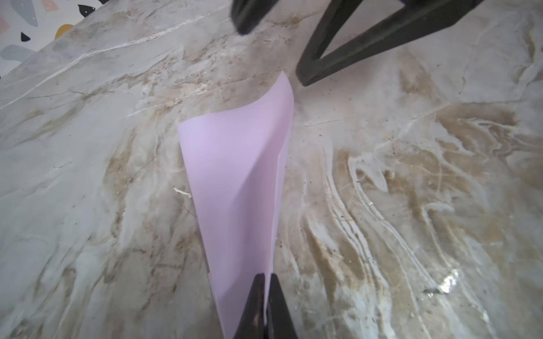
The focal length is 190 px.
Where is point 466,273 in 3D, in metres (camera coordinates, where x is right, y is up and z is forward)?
(0.100, -0.045, 0.096)

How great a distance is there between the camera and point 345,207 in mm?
120

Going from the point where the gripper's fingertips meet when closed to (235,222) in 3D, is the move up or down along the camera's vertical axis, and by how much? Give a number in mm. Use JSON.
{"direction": "up", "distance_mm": 23}

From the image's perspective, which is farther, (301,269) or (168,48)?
(168,48)

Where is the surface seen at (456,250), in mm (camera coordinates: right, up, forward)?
(100, -36, 101)

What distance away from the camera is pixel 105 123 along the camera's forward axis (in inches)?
7.71

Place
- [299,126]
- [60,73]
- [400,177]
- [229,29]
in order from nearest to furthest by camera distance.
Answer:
[400,177], [299,126], [229,29], [60,73]

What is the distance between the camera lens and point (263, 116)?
159 millimetres

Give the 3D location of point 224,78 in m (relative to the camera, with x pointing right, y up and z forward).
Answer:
(-0.044, 0.096, 0.195)

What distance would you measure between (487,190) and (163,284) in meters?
0.201

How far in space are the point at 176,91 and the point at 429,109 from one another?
0.740ft

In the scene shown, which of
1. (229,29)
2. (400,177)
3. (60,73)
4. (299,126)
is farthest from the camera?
(60,73)

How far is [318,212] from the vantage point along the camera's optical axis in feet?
0.398

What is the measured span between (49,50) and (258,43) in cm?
34.7

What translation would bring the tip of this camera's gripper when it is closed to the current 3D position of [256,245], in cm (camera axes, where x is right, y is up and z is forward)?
(-0.6, 1.2, 2.4)

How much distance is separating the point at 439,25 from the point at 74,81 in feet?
1.200

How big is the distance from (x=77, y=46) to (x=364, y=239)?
444 millimetres

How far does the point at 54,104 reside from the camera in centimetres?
22.8

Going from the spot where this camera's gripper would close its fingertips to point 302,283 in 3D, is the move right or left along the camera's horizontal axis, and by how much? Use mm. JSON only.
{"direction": "right", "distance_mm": 20}

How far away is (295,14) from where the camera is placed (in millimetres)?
225

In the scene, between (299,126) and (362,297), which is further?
(299,126)

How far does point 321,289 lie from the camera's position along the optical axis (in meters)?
0.103

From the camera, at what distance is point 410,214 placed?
0.367 ft

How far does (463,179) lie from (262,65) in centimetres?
18.3

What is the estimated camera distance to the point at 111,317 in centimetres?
11.5

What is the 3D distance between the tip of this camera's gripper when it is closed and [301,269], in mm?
25

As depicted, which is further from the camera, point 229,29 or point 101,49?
point 101,49
